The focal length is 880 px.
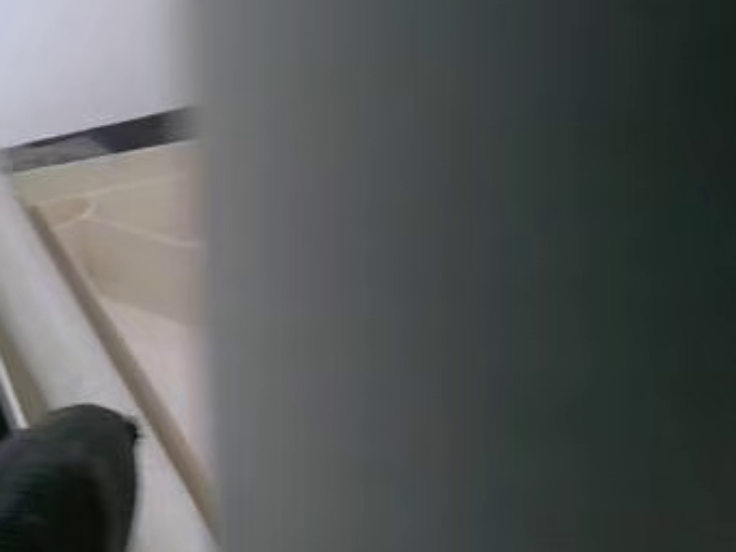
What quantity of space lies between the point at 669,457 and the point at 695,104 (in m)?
0.054

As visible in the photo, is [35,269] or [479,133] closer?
[479,133]

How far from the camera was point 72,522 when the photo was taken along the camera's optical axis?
0.074 metres

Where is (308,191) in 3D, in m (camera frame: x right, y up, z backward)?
(-0.006, 0.008, -0.091)

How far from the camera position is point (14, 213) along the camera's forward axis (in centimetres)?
44.1

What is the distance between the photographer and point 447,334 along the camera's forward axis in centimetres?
6.3

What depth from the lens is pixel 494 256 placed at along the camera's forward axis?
7.4 cm

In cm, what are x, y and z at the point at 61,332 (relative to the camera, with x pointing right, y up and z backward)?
(-13.2, -2.5, -37.1)

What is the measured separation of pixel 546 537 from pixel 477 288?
0.71 inches

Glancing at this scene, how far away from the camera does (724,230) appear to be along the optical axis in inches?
2.26

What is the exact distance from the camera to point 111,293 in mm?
450

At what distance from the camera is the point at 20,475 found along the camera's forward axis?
0.249 ft

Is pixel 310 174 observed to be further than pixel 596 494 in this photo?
Yes

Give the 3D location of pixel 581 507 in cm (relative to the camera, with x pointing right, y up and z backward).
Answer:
(1.4, -1.6, -6.2)

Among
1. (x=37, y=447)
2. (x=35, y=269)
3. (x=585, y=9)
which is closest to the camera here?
(x=585, y=9)

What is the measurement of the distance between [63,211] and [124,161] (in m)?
0.049

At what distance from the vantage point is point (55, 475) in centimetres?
7.6

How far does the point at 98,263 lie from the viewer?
473 mm

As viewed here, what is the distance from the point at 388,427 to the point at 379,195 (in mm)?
27

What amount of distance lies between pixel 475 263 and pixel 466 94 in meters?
0.015

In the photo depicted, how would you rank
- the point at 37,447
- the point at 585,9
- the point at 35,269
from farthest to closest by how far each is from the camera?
the point at 35,269 → the point at 37,447 → the point at 585,9

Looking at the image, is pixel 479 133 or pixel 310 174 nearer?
pixel 479 133

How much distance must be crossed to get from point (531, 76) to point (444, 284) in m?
0.015
